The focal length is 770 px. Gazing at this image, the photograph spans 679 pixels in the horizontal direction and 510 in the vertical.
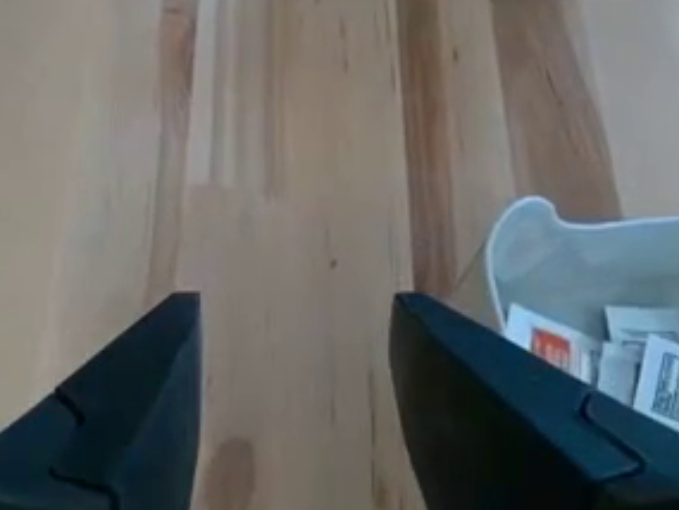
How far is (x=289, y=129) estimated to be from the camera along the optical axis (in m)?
0.307

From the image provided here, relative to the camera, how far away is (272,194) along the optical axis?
0.295m

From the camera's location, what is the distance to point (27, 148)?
0.279m

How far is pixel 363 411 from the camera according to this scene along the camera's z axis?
0.892 feet

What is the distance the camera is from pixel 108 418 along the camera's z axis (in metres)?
0.068

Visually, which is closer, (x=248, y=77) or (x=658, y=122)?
(x=248, y=77)

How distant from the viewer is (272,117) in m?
0.308

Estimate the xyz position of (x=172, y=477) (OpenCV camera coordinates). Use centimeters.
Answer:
(-1.8, 2.3, 8.2)

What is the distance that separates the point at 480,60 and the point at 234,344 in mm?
167

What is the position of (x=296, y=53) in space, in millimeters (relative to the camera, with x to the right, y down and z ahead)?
(-19, -85, 322)

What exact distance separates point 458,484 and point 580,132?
10.90 inches

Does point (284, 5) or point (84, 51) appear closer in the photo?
point (84, 51)

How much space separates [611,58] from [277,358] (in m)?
0.208

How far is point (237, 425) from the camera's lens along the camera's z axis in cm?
26.0

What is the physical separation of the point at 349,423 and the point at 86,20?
191mm

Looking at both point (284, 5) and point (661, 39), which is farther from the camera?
point (661, 39)

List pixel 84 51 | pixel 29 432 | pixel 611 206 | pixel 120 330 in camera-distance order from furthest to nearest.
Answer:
pixel 611 206 > pixel 84 51 > pixel 120 330 > pixel 29 432

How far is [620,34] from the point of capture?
0.365 metres

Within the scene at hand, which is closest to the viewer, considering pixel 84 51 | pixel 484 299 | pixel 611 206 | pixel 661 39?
pixel 484 299

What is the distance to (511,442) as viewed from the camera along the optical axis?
0.243 ft

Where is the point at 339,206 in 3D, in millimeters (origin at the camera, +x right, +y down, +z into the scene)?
(-1, -19, 299)

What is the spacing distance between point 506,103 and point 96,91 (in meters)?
0.171

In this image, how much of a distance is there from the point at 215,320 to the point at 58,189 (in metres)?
0.077
